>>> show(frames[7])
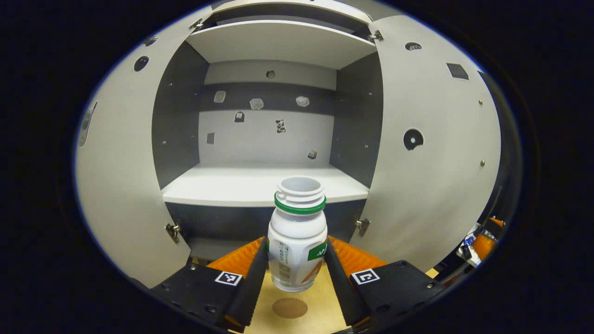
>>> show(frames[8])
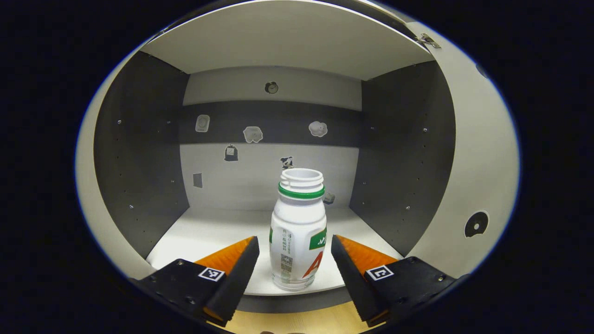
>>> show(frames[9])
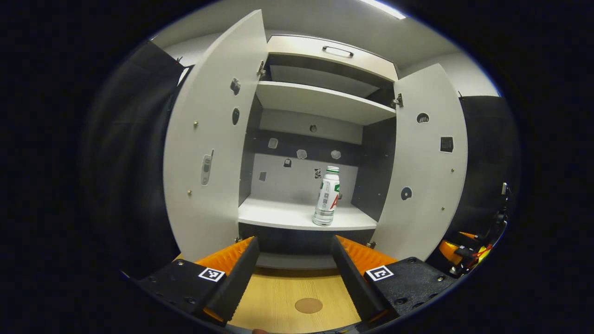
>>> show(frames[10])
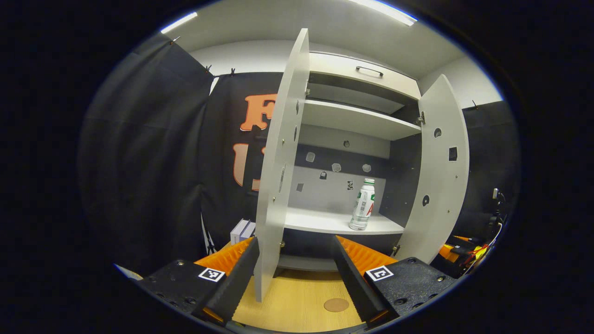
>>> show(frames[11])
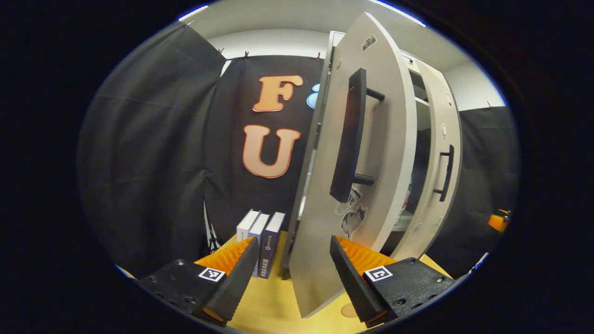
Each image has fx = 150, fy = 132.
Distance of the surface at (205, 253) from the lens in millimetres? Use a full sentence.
The range from the camera to the surface at (205, 253) is 742 mm.
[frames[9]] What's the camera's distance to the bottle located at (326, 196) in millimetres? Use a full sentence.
The bottle located at (326, 196) has a depth from the camera of 403 mm.
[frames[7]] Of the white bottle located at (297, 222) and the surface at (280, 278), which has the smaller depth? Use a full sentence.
Between the white bottle located at (297, 222) and the surface at (280, 278), the one more in the foreground is the white bottle located at (297, 222).
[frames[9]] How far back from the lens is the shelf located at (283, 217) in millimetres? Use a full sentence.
The shelf located at (283, 217) appears at a camera distance of 438 mm.
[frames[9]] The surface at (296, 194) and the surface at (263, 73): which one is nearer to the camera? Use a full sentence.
Of the two, the surface at (296, 194) and the surface at (263, 73), the one nearest the camera is the surface at (263, 73).
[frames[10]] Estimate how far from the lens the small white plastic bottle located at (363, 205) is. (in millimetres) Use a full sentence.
Measured from the camera, the small white plastic bottle located at (363, 205) is 428 mm away.
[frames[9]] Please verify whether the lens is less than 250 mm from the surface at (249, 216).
no
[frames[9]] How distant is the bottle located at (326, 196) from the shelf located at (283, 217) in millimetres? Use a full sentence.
distance from the shelf located at (283, 217) to the bottle located at (326, 196) is roughly 153 mm
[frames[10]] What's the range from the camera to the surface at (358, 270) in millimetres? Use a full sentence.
The camera depth at the surface at (358, 270) is 74 mm.
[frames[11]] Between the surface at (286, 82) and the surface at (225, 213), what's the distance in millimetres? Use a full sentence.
Measured point to point, the surface at (286, 82) and the surface at (225, 213) are 989 mm apart.
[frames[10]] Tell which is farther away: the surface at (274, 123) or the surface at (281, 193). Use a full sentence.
Of the surface at (274, 123) and the surface at (281, 193), the one sitting further away is the surface at (281, 193).
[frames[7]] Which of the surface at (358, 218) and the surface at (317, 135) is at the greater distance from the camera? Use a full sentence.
When the surface at (358, 218) and the surface at (317, 135) are compared by camera distance, the farther is the surface at (317, 135).
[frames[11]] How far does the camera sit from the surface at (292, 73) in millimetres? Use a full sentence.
The distance between the lens and the surface at (292, 73) is 751 mm.
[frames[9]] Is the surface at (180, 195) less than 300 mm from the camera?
yes
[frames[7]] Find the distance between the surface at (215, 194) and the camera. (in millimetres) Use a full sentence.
The camera sees the surface at (215, 194) at a depth of 250 mm.
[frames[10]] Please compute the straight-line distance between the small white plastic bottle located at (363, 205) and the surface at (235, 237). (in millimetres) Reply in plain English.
Straight-line distance, the small white plastic bottle located at (363, 205) to the surface at (235, 237): 454 mm.
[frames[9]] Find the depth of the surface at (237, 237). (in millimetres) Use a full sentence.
Seen from the camera, the surface at (237, 237) lies at a depth of 368 mm.
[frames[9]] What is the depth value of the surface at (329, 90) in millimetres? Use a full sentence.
The surface at (329, 90) lies at roughly 380 mm from the camera.
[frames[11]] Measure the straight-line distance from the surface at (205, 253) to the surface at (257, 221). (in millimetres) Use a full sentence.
Measured point to point, the surface at (205, 253) and the surface at (257, 221) are 760 mm apart.
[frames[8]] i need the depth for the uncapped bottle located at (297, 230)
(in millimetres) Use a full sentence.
The uncapped bottle located at (297, 230) appears at a camera distance of 106 mm.
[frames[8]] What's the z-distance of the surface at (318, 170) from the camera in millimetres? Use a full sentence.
Relative to the camera, the surface at (318, 170) sits at a depth of 392 mm.
